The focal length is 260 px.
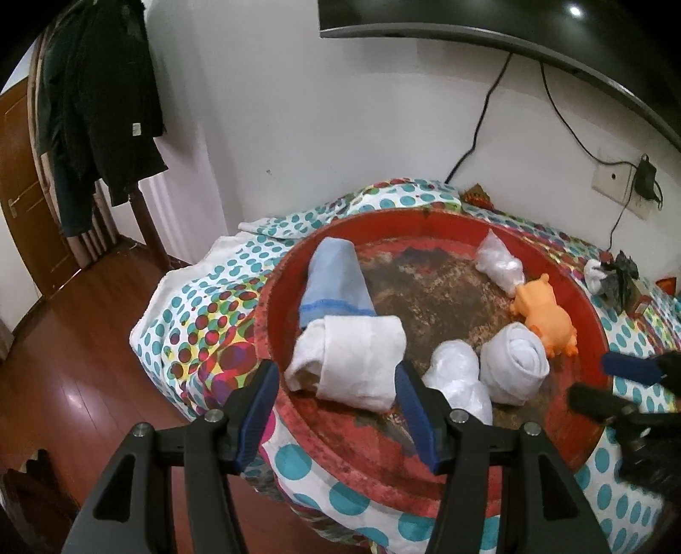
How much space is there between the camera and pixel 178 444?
6.2 centimetres

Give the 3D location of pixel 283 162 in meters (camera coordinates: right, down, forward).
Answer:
(-0.131, -0.323, 0.579)

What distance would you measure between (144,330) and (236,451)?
0.458m

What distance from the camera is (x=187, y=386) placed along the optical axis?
0.927ft

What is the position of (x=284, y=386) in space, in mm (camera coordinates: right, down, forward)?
(-32, 57, 151)

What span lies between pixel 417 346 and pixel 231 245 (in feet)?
1.748

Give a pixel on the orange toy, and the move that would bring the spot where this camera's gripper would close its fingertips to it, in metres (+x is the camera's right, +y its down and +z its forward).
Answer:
(547,318), offset (0.176, -0.015, 0.034)

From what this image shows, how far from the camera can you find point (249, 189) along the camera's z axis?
0.692 m

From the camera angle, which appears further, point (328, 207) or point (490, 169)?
point (328, 207)

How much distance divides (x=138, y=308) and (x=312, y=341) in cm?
140.9

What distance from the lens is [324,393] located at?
150 mm

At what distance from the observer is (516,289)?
7.97 inches

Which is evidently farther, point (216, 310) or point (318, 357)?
point (216, 310)

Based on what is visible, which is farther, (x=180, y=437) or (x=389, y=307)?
(x=389, y=307)

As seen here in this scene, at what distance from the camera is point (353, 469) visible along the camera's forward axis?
0.103 metres

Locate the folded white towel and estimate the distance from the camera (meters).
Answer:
[353,362], 0.145 meters

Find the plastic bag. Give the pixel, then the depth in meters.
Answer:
[458, 379], 0.134 meters

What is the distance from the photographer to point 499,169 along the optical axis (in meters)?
0.364

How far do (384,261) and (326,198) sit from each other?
0.369 m

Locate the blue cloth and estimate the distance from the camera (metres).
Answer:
(336, 284), 0.204 metres

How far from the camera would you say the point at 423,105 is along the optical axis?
0.360 m
